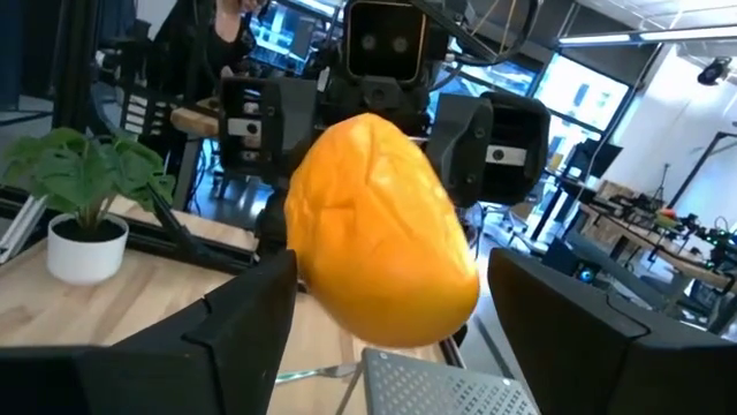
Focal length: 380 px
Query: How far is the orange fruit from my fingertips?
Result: Approximately 2.2 cm
